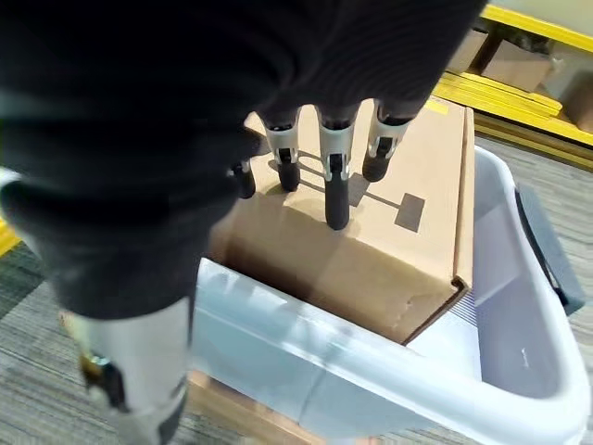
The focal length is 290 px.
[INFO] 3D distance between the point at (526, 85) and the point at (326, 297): 171.8 cm
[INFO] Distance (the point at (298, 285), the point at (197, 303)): 7.0 cm
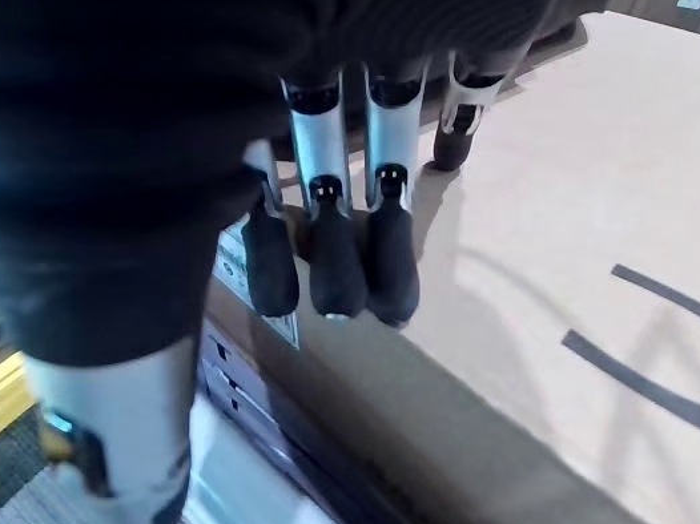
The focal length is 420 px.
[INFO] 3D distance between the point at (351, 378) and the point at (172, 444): 8.3 cm
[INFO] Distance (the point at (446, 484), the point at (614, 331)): 7.0 cm
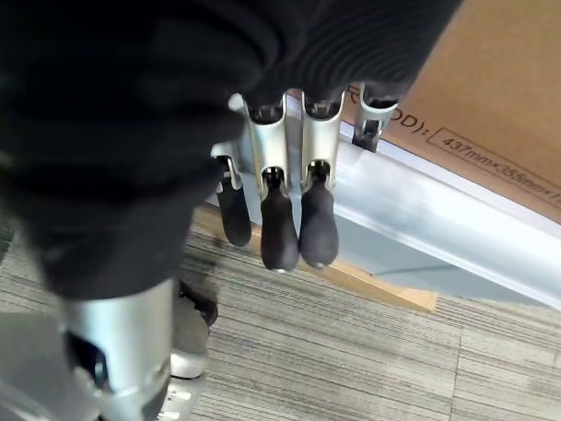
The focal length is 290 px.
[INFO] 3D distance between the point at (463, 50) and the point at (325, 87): 7.8 cm
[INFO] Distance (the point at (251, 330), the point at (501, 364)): 54.1 cm
